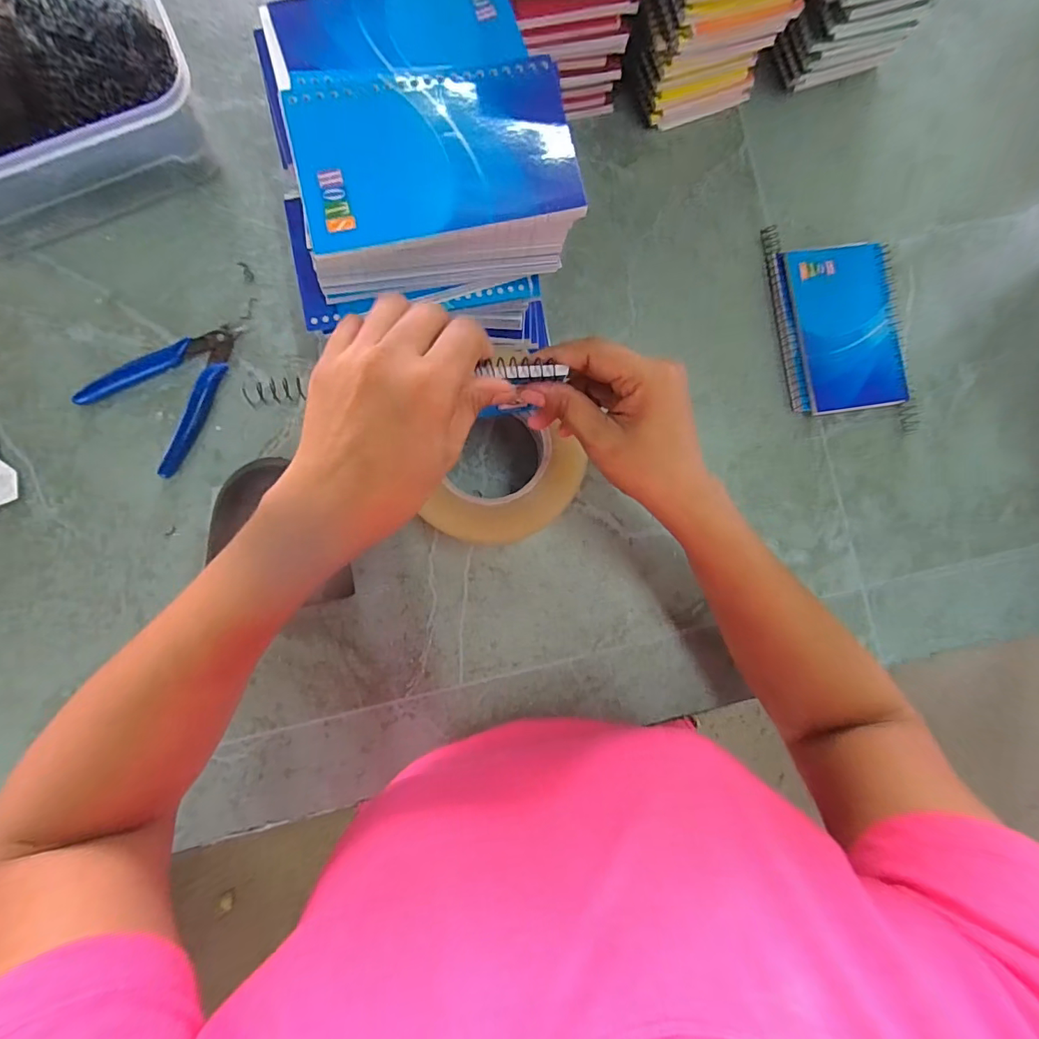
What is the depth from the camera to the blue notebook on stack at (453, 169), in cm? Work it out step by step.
Edge pixels: (297, 178), (576, 154)
True span across the view ~ 13.3 cm
Span in the image = sqrt((576 - 297)**2 + (178 - 154)**2) = 280 px
Focal length ~ 490 px
Distance = focal length * true span / span in the image = 490 * 13.3 / 280 = 23.3 cm
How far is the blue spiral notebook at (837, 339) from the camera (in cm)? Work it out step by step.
Edge pixels: (774, 226), (807, 416)
True span across the view ~ 15.4 cm
Span in the image = sqrt((807 - 774)**2 + (416 - 226)**2) = 193 px
Distance = focal length * true span / span in the image = 490 * 15.4 / 193 = 39.1 cm
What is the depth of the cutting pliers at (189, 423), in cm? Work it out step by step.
Edge pixels: (72, 400), (237, 332)
True span across the view ~ 13.2 cm
Span in the image = sqrt((237 - 72)**2 + (400 - 332)**2) = 178 px
Distance = focal length * true span / span in the image = 490 * 13.2 / 178 = 36.3 cm
